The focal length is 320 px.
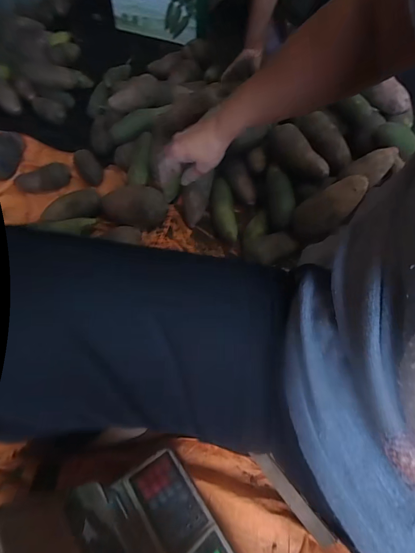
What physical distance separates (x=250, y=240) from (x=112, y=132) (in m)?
0.465

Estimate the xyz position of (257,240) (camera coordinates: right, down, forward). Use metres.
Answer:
(0.117, -0.084, 0.738)

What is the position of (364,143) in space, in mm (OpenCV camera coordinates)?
(371, -315, 747)

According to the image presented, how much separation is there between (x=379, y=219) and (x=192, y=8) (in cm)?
134.0

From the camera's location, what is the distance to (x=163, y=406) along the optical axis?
252 mm

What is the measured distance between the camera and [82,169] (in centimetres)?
86.5

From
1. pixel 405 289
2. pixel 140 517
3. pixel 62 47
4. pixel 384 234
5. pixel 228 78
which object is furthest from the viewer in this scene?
pixel 62 47

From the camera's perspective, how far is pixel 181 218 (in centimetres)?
81.8

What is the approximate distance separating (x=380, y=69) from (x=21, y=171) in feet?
2.925

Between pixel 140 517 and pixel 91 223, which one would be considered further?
pixel 91 223

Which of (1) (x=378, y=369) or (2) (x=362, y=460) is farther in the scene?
(2) (x=362, y=460)

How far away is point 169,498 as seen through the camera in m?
0.474

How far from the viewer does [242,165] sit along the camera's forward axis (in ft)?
2.524

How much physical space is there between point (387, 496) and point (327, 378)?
74 mm

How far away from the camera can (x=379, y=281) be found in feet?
0.619

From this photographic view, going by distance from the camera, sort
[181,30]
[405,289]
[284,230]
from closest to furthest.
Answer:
[405,289] < [284,230] < [181,30]

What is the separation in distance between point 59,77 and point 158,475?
1.076m

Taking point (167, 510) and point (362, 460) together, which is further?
point (167, 510)

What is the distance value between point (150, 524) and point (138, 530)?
0.021 metres

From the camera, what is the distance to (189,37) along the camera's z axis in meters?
1.231

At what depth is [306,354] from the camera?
241 millimetres

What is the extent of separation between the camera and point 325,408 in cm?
21.8

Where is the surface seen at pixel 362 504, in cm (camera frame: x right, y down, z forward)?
(9.7, 14.3, 19.8)
